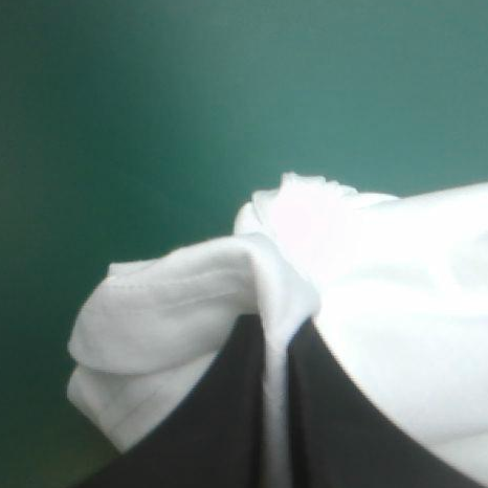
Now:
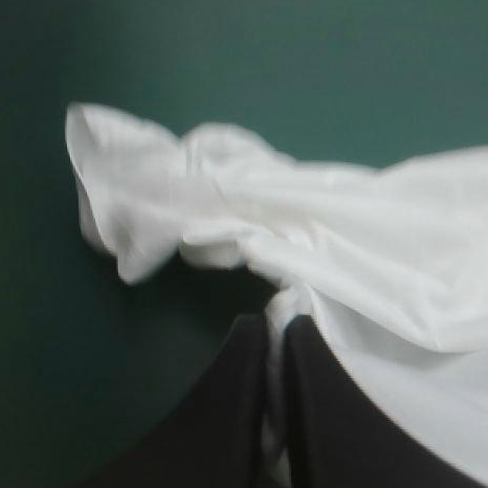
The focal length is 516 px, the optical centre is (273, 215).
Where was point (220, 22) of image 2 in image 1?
out of view
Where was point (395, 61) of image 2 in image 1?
out of view
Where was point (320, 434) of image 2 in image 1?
on the gripper
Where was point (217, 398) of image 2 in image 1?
on the gripper
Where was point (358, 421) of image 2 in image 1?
on the gripper
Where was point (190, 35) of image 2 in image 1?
out of view
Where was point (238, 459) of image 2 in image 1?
on the gripper
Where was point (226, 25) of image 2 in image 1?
out of view
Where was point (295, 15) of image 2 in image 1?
out of view
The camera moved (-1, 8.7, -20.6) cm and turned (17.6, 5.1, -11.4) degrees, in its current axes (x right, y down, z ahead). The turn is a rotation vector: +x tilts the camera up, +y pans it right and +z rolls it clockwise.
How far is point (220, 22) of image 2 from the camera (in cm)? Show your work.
Same point in image 1: out of view, so can't triangulate
Depth ≈ 46.7 cm
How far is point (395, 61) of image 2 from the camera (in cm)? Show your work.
Same point in image 1: out of view, so can't triangulate
Depth ≈ 47.1 cm
